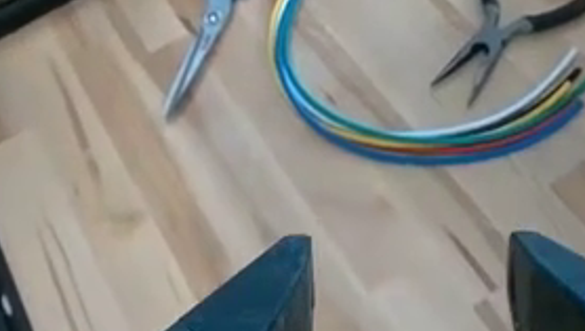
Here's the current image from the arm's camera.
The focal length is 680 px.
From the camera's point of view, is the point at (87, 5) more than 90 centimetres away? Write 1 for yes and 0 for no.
0
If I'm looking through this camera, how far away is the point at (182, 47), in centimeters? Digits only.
52.8
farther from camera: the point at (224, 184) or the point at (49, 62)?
point at (49, 62)
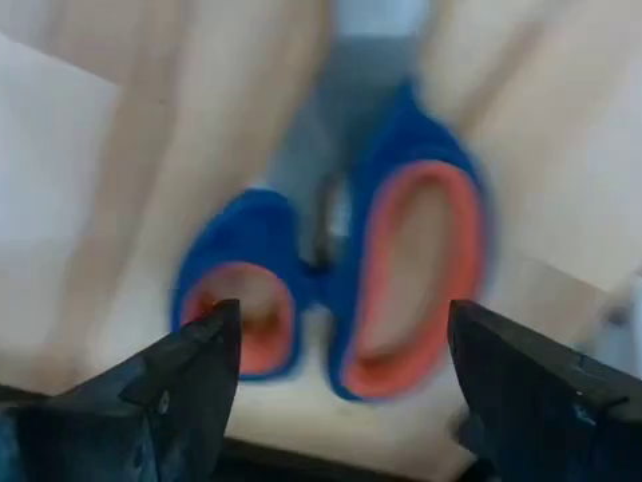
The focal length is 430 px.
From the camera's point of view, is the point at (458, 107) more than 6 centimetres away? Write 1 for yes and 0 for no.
1
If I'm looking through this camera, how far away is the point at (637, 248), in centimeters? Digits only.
13.4
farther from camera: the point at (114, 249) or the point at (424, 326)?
point at (424, 326)
